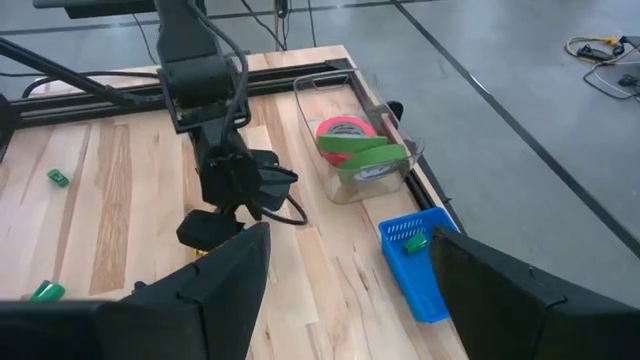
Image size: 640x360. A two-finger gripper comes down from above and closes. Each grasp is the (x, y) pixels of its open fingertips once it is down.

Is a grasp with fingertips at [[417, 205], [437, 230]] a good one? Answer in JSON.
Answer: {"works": false, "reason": "off_balance"}

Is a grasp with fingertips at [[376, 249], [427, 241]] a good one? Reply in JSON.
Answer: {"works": true}

